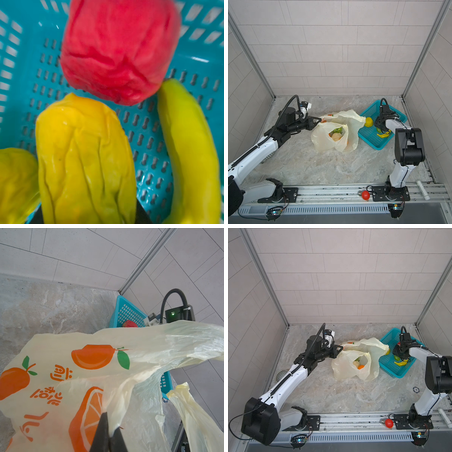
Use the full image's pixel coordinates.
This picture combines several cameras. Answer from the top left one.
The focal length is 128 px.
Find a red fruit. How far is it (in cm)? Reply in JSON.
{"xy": [117, 51], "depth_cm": 6.0}
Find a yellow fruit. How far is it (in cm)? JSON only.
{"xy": [85, 154], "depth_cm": 6.1}
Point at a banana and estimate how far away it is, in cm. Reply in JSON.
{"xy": [190, 144], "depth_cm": 8.7}
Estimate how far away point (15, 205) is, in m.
0.092
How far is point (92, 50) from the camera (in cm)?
6.3
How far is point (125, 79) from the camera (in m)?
0.065
